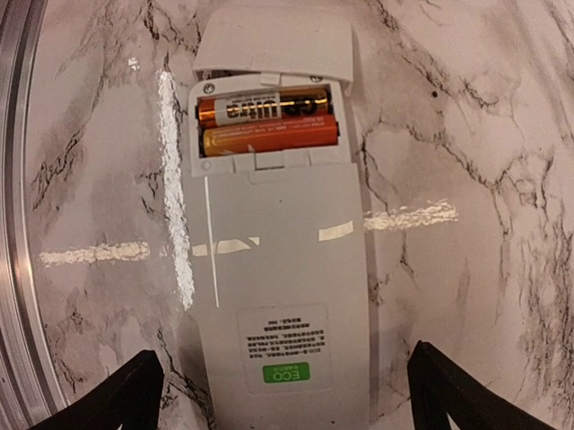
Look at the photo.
Q: If the arm must approach the metal rail near column 13, row 225 from the side without crossing over the white remote control near column 279, row 270 in the image, should it come from the left or right?
A: left
Q: If the white remote control near column 279, row 270 and the metal rail near column 13, row 225 exchange spots in this image, where does the white remote control near column 279, row 270 sit relative to the metal rail near column 13, row 225, right or left?
A: left
